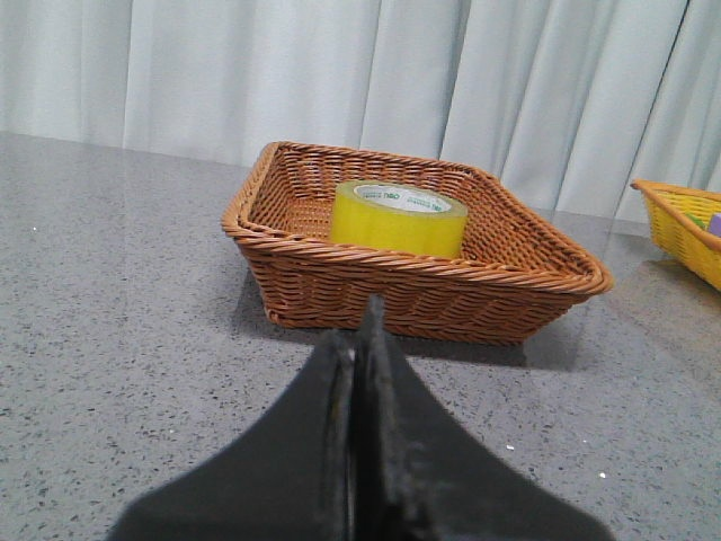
Comparing the spot at column 258, row 522 with the spot at column 281, row 171, the object at greater depth is the spot at column 281, row 171.
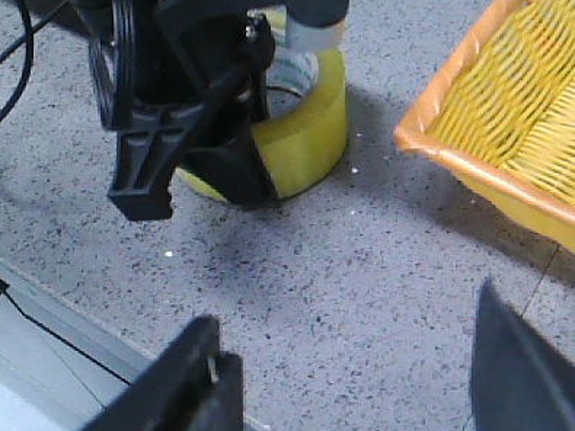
Comparing the spot at column 539, row 268 with the spot at column 449, row 16, the object at greater depth is the spot at column 449, row 16.
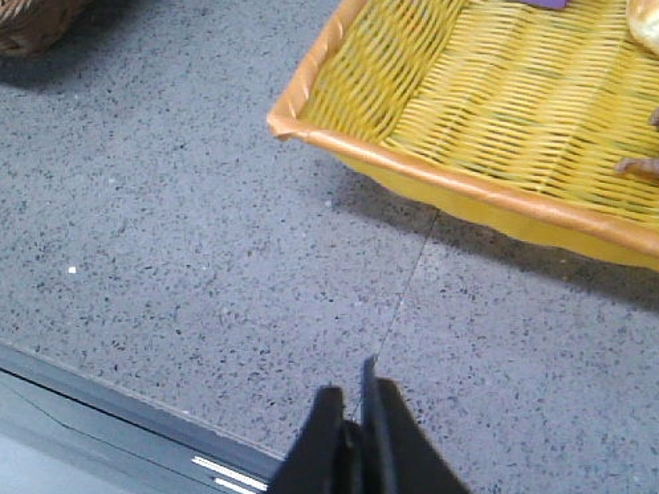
Comparing the spot at column 515, row 249 with the spot at column 553, row 492, the object at greater depth is the spot at column 515, row 249.
